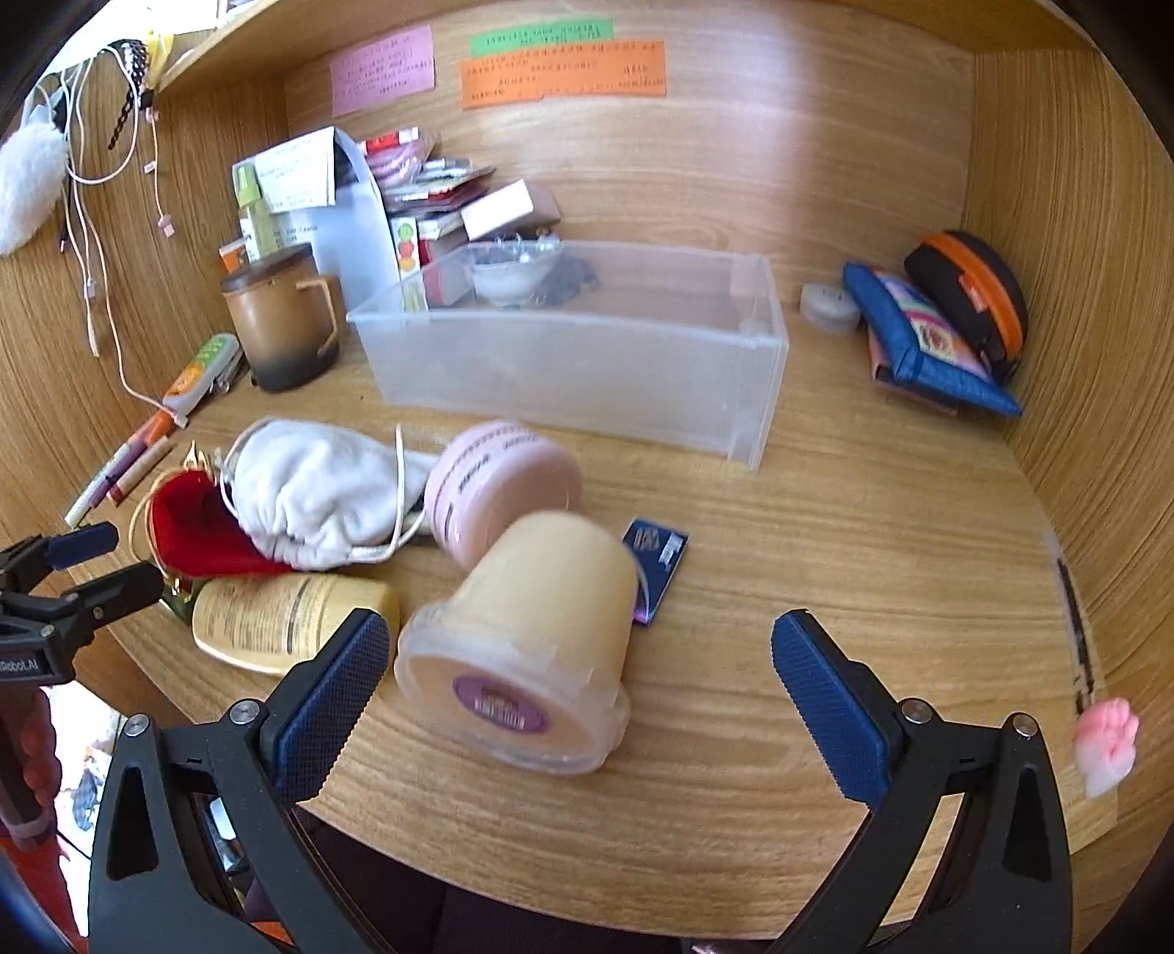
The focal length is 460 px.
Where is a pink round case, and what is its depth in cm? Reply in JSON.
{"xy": [499, 472], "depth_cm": 15.4}
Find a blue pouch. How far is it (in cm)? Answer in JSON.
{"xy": [927, 352], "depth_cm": 23.4}
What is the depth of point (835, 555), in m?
0.190
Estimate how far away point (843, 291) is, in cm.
36.8
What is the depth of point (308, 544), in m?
0.160
